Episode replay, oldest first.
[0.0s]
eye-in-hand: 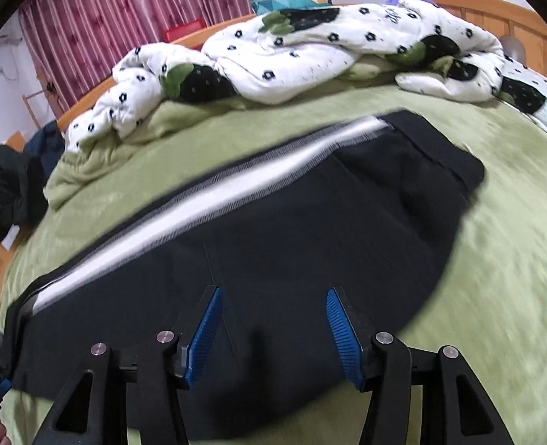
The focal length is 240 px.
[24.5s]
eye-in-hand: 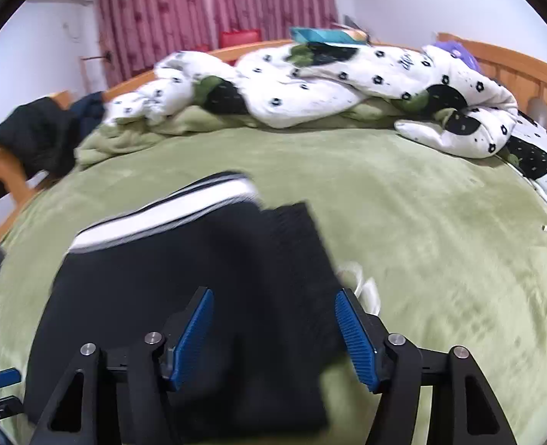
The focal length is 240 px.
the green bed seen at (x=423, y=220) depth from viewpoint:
25.2 centimetres
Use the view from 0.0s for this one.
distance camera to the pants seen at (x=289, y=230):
22.2 centimetres
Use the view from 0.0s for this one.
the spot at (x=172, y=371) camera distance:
5.9 centimetres
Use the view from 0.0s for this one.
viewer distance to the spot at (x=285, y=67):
43.8 centimetres
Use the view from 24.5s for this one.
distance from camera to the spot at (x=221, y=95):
58.4 centimetres
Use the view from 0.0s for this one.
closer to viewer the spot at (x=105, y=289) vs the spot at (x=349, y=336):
The spot at (x=349, y=336)
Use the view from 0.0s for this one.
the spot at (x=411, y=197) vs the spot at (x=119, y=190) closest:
The spot at (x=411, y=197)
